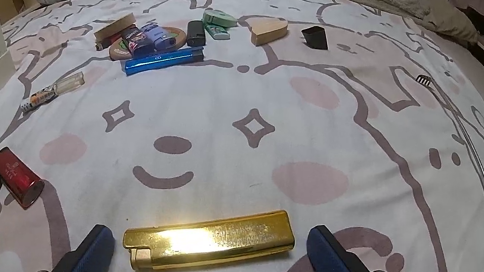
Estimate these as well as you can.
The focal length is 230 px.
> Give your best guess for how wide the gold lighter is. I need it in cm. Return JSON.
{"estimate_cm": 1.9}
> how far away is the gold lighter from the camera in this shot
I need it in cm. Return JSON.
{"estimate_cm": 9.6}
